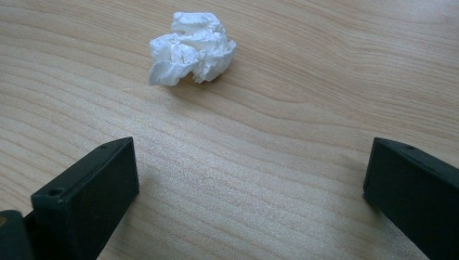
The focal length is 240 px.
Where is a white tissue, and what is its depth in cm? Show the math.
Location: (195, 50)
Endpoints: (151, 48), (235, 48)
Apparent size = 235 - 151 = 84 px
True size ~ 3.7 cm
Depth = focal length * true size / apparent size = 240 * 3.7 / 84 = 10.6 cm
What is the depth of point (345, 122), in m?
0.11
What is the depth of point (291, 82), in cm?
12.0
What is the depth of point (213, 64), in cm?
10.2
